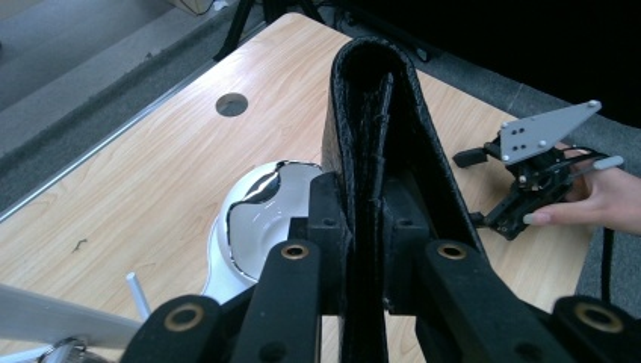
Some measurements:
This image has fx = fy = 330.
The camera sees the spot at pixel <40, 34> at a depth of 146.1 cm.
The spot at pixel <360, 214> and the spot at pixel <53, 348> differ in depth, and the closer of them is the spot at pixel <360, 214>.
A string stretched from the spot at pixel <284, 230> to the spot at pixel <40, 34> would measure 177.8 cm.
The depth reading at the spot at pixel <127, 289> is 36.2 cm.
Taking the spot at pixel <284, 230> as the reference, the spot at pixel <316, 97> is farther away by 13.6 cm.
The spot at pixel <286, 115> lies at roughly 49.6 cm from the camera.
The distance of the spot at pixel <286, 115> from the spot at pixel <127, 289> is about 30.5 cm.
